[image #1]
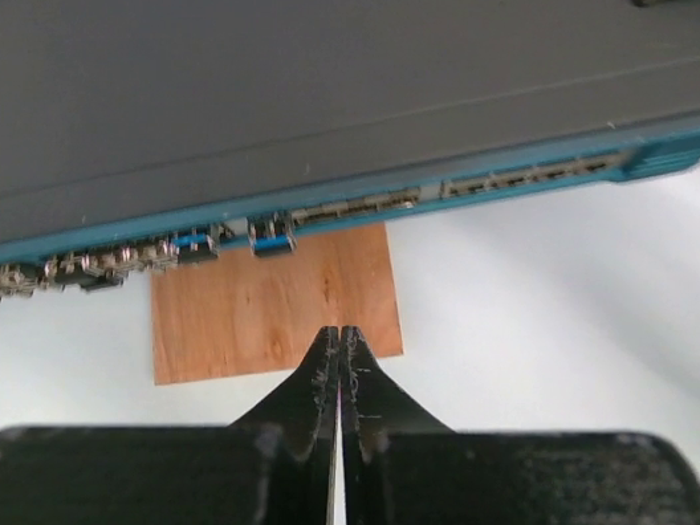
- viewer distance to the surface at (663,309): 444mm
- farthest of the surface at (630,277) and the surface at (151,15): the surface at (630,277)
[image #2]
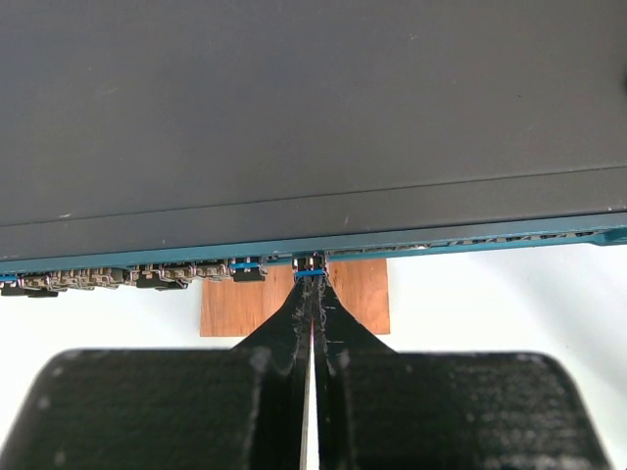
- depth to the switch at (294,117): 156mm
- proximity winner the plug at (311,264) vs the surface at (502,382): the surface at (502,382)
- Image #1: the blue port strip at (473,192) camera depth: 186mm
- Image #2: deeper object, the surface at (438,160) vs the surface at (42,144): the surface at (42,144)
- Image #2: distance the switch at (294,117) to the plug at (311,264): 61mm
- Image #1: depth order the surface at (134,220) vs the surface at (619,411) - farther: the surface at (619,411)
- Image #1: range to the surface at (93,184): 165mm
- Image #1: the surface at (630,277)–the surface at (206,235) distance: 408mm
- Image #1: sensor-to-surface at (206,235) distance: 166mm
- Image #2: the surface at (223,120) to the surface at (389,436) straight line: 153mm
